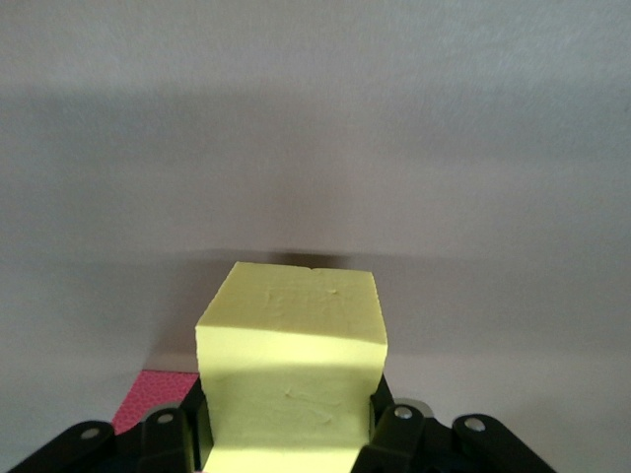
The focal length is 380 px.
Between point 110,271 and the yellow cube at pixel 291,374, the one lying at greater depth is point 110,271.
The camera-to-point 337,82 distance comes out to 16.7 centimeters.
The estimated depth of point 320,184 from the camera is 18.4 centimeters.
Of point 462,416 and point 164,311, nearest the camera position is point 462,416.
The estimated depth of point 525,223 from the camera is 19.0 centimeters.
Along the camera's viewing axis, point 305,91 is 16.8 centimeters out.
